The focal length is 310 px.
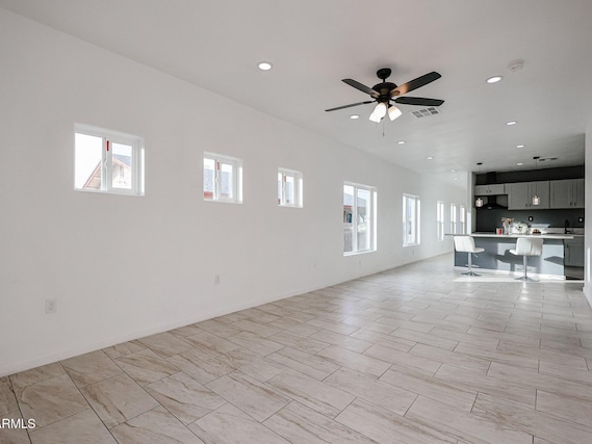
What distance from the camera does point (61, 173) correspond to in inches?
107

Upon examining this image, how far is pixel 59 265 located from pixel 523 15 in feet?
14.3

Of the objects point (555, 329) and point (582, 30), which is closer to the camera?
point (582, 30)

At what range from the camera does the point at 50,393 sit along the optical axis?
219cm

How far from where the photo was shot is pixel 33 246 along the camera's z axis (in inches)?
101

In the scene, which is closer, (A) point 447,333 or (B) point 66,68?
(B) point 66,68

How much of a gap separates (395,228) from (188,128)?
20.6 ft

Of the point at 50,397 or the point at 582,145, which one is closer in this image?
the point at 50,397

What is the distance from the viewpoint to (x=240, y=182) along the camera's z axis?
14.1ft

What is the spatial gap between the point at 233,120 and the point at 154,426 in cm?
352

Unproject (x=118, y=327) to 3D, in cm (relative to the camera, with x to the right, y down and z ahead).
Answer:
(-179, 105, 307)

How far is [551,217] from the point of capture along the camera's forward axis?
28.8ft

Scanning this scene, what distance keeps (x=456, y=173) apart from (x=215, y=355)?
9.42 m

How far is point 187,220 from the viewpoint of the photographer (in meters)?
3.67

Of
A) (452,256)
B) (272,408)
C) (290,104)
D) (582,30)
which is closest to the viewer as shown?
(272,408)

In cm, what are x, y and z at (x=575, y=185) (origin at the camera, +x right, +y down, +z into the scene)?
(726, -94, 806)

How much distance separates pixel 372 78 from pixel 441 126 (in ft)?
7.45

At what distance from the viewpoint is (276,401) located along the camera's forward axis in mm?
2124

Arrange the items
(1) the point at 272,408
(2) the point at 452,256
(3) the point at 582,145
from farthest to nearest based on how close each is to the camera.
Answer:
1. (2) the point at 452,256
2. (3) the point at 582,145
3. (1) the point at 272,408

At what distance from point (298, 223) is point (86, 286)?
3.16 m

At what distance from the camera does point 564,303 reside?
4775 mm

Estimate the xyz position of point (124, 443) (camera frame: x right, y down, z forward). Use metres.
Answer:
(-0.96, 1.24, 1.71)

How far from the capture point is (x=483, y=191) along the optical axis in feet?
31.1
